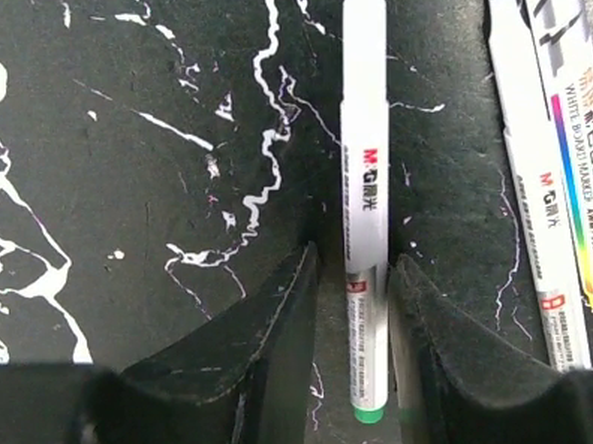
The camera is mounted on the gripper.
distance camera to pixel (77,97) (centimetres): 13.0
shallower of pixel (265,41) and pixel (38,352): pixel (265,41)
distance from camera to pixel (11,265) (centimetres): 16.1
